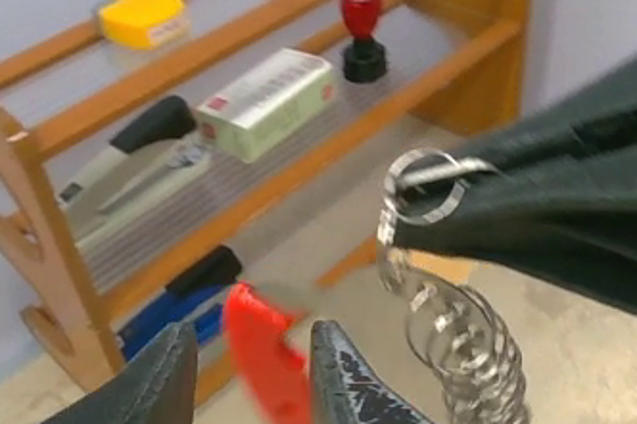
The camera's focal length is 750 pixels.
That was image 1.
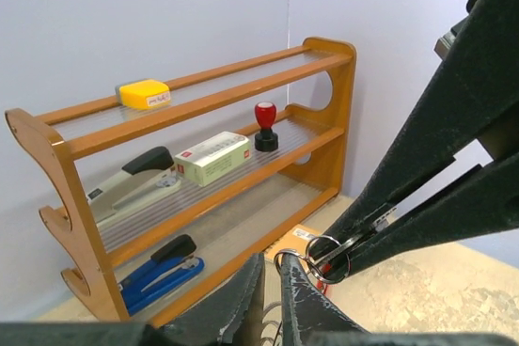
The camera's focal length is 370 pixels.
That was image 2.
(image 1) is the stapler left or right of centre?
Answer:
left
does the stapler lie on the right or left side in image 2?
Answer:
left
